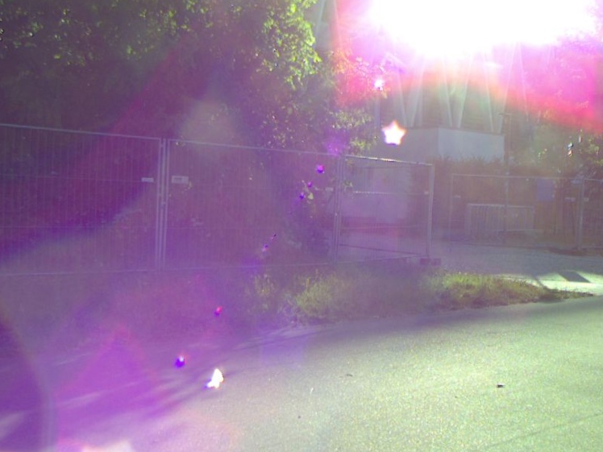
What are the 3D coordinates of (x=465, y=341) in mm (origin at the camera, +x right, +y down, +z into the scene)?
(1546, 1044, 7619)

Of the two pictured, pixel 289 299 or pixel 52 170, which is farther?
pixel 52 170

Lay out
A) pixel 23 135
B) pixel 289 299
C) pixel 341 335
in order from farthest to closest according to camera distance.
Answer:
pixel 23 135 > pixel 289 299 > pixel 341 335

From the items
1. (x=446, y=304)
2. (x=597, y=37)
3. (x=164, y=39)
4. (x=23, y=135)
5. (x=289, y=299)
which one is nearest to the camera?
(x=289, y=299)

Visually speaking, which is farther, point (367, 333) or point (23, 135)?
point (23, 135)

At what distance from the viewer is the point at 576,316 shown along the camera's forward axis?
9.53 m

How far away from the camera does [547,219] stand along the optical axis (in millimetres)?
32225

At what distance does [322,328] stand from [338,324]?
11.9 inches

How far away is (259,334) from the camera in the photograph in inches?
295

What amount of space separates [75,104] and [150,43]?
2.08m

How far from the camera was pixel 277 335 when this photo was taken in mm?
7566

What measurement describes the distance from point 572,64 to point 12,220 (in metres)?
50.1

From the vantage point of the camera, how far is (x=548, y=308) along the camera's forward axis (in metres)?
10.1

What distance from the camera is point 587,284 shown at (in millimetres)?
13241

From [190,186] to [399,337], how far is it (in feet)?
20.8

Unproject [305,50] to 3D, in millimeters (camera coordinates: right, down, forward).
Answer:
(73, -3109, 14704)

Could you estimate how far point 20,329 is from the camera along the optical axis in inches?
270

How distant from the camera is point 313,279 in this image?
1118 centimetres

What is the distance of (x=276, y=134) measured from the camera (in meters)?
13.4

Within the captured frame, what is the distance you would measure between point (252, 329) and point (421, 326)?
1.83 m

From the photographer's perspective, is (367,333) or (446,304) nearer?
(367,333)

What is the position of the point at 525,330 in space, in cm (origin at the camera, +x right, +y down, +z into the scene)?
(231, 104, 834)

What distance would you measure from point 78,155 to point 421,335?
7.00 metres
